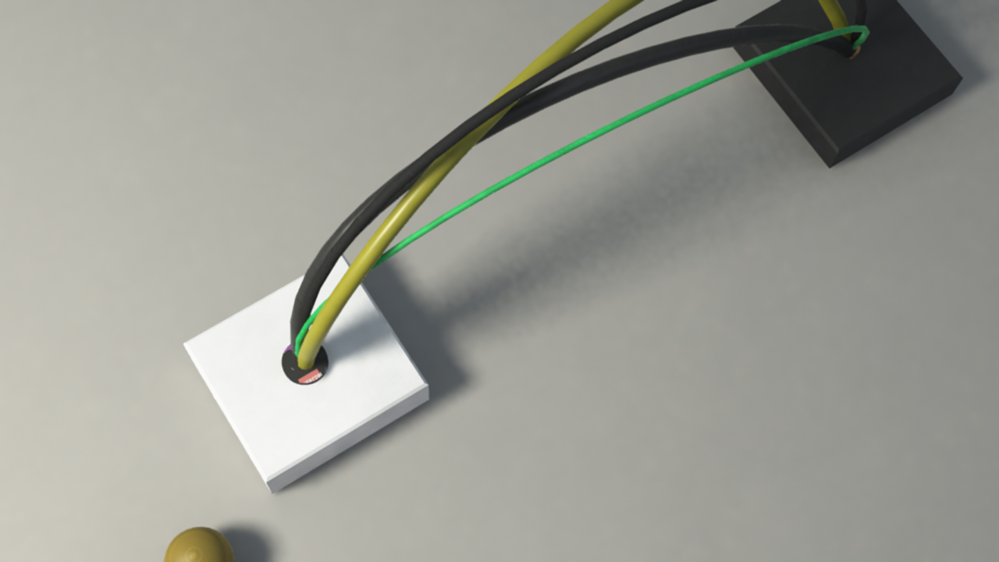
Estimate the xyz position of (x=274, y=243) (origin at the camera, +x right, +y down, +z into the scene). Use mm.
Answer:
(-156, -26, 983)

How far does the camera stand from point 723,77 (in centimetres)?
82.4

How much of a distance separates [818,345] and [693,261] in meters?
0.103

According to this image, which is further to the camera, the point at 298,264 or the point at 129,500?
the point at 298,264

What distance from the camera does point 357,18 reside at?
1051 millimetres

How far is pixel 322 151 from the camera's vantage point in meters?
1.010

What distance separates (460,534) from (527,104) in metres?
0.287

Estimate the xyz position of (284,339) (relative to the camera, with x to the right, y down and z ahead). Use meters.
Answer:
(-0.140, 0.038, 0.919)

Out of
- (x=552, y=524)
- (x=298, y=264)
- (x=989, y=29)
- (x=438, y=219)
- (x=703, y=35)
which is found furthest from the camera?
(x=989, y=29)

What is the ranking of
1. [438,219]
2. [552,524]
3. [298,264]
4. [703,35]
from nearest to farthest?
[438,219]
[703,35]
[552,524]
[298,264]

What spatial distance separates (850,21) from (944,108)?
9.5 centimetres

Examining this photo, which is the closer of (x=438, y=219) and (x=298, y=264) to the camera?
(x=438, y=219)

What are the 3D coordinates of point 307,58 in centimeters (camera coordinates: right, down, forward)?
(-14.1, -16.3, 103.7)

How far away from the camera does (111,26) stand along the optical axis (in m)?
1.041

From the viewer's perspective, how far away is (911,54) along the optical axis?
1.024 meters

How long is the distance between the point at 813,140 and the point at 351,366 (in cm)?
37.1

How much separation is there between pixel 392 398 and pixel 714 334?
228 mm

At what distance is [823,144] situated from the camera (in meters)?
1.007

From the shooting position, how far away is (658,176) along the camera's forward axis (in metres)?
1.012

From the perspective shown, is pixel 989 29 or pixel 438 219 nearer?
pixel 438 219

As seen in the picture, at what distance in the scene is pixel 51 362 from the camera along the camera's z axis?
3.104ft

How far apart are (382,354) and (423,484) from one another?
0.293 ft

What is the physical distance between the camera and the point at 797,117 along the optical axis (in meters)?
1.019
